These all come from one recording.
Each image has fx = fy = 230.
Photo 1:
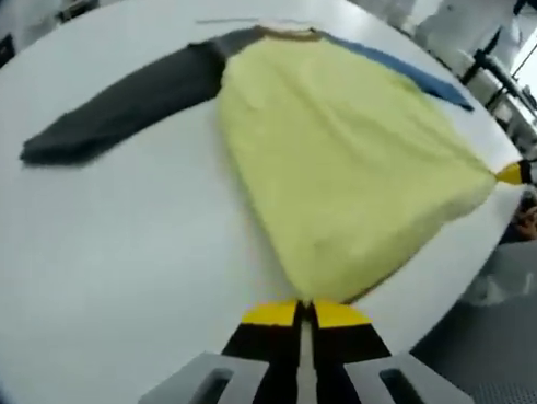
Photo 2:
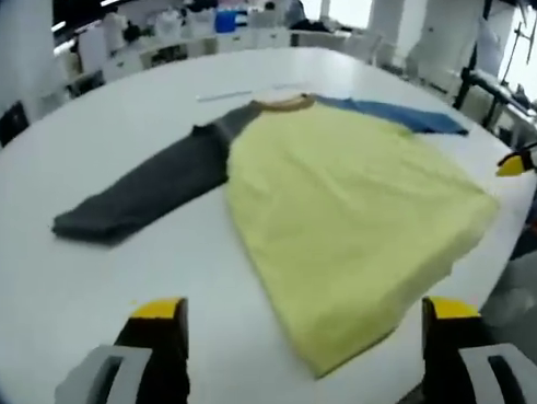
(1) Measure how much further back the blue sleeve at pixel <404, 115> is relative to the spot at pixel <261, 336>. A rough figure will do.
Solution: Looks like 268 mm.
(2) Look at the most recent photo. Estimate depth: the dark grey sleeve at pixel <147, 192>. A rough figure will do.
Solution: Close to 259 mm.
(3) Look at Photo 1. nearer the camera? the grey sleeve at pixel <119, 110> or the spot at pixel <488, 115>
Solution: The grey sleeve at pixel <119, 110> is the nearer one.
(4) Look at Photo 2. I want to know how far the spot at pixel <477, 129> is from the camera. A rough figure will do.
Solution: It's roughly 437 mm from the lens.
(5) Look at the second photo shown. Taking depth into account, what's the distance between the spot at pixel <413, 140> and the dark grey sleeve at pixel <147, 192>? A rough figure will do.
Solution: It's about 426 mm.
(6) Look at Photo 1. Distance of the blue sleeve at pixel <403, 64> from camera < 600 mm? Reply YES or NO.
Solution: YES
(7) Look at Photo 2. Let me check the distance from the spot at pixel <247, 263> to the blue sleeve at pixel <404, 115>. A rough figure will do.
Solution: Around 454 mm.
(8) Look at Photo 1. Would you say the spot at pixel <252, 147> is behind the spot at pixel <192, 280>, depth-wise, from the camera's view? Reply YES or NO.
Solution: YES
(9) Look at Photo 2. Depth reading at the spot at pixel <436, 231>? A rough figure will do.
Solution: The spot at pixel <436, 231> sits about 206 mm away.
